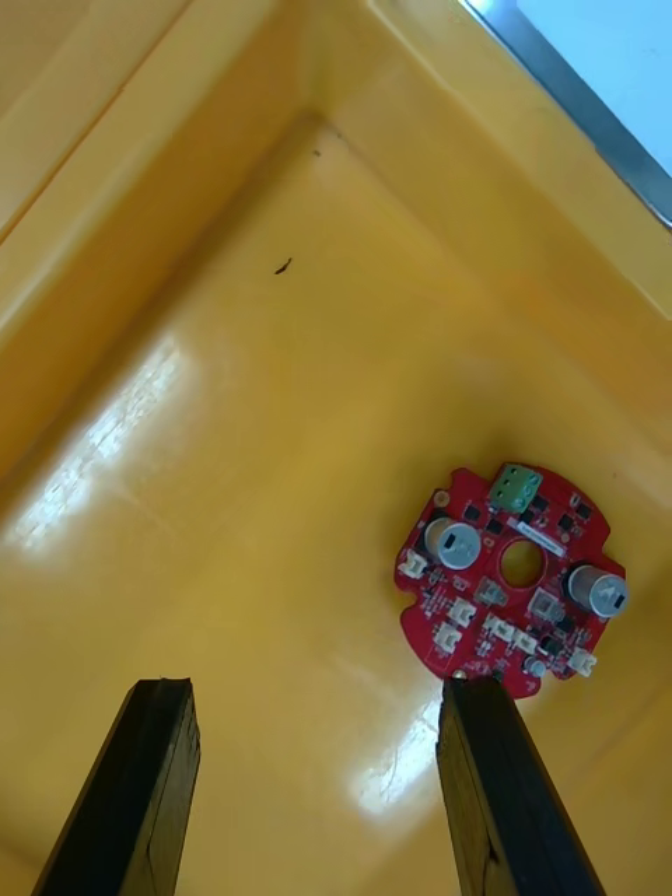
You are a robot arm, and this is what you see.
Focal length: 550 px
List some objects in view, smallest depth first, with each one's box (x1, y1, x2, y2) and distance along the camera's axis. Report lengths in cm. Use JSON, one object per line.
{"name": "yellow plastic bin", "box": [0, 0, 672, 896], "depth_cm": 19.6}
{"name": "red circuit board", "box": [395, 465, 624, 699], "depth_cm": 20.7}

